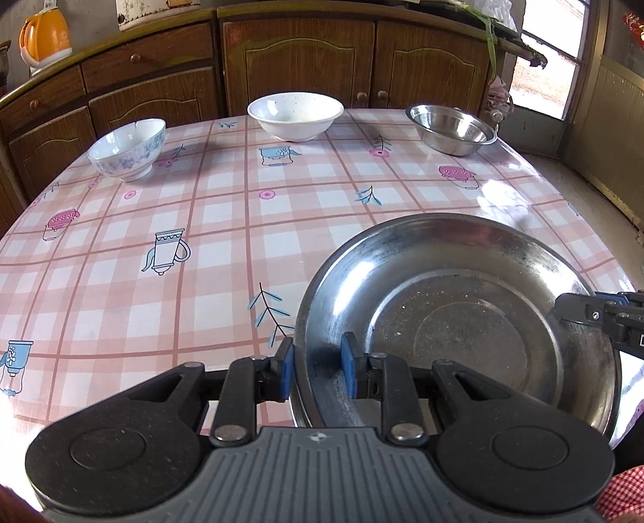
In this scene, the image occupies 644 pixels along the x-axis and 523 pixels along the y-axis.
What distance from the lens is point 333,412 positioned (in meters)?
0.133

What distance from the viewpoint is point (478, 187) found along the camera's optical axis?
385 mm

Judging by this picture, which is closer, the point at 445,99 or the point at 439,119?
the point at 439,119

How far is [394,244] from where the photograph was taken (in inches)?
8.17

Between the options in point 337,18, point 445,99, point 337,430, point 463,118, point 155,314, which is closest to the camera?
point 337,430

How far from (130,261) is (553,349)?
0.388m

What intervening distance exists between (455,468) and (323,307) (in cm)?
12.9

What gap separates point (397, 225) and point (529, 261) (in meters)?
0.110

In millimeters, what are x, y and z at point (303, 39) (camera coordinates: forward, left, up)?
(556, 40, 565)

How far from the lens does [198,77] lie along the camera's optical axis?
1.916 ft

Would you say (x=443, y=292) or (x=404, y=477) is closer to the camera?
(x=404, y=477)

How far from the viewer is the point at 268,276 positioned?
26.7 cm

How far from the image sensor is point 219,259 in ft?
0.917

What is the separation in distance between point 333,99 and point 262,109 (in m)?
0.120

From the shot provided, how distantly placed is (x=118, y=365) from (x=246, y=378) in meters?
0.191

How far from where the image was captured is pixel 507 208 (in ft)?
1.161

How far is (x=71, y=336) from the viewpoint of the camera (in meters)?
0.211

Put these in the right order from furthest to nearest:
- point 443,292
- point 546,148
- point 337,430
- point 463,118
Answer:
point 546,148
point 463,118
point 443,292
point 337,430

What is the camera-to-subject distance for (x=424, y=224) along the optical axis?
0.683 feet

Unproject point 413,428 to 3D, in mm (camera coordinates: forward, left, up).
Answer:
(62, -22, -36)

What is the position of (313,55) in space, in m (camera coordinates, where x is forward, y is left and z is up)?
(0.592, 0.016, 0.537)

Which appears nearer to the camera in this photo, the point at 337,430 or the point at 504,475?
the point at 504,475

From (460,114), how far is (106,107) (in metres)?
0.858
